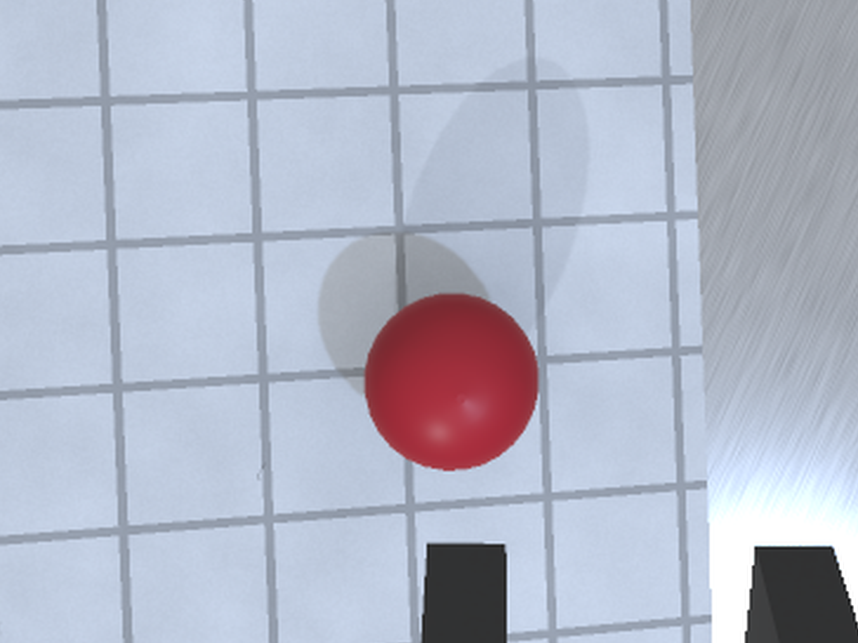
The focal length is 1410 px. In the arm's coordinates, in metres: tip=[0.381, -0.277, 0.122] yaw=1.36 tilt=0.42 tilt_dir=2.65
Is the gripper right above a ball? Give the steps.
Ball: at (451, 382)
Spot straight below the gripper: (442, 319)
Error right in the picture ~ 0.002 m
Error up in the picture ~ -0.013 m
Picture right, in the arm's axes = (cos(yaw), sin(yaw)) = (cos(1.36), sin(1.36)) = (0.209, 0.978)
Picture up, in the arm's axes = (-sin(yaw), cos(yaw)) = (-0.978, 0.209)
Move = error right * picture right + error up * picture up = 0.002 * (0.209, 0.978) + (-0.013) * (-0.978, 0.209) = (0.013, -0.001) m
Target = tip + move = (0.381, -0.277) + (0.013, -0.001) = (0.394, -0.278) m
Distance to move = sqrt(0.013**2 + (-0.001)**2) = 0.013 m
Lined up (within 0.02 m)? 0.013 < 0.02, so yes
